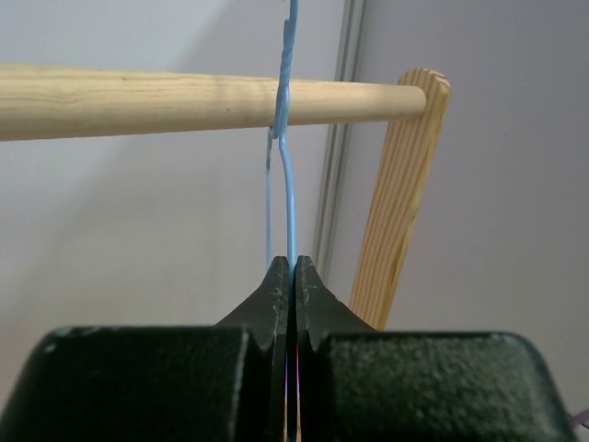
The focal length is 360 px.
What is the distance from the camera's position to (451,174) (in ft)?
1.796

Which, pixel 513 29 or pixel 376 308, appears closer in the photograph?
pixel 376 308

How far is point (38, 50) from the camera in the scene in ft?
1.165

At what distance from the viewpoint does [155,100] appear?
0.152 meters

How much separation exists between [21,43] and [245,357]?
445 mm

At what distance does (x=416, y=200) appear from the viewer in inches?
12.98

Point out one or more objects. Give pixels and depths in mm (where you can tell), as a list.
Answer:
- rod (139, 102): 149 mm
- hanger (287, 197)

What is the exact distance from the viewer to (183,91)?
159mm

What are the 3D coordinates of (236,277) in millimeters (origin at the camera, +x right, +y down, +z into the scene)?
(-109, 106, 666)

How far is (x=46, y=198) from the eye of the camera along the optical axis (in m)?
0.404

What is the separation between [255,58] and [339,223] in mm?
367

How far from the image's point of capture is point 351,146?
68.4 cm

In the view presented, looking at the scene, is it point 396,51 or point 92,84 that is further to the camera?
point 396,51

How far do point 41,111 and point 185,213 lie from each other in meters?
0.419

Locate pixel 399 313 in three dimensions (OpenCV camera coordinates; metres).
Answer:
(0.201, 0.179, 0.683)

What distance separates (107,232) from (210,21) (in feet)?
0.998

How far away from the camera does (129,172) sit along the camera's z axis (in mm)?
460

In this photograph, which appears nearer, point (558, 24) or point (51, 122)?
point (51, 122)
